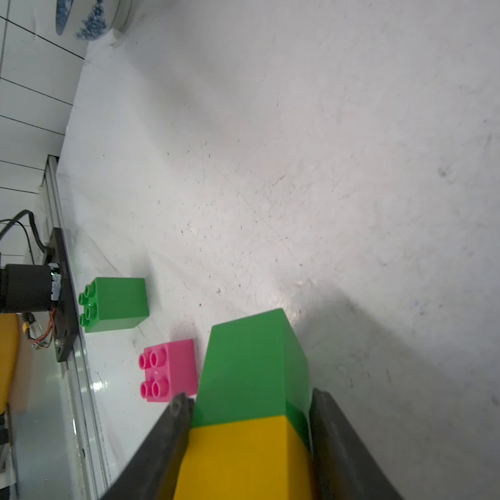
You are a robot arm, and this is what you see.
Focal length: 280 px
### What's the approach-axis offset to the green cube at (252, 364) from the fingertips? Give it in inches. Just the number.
0.2

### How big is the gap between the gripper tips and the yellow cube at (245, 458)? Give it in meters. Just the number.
0.023

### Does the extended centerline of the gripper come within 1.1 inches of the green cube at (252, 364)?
yes

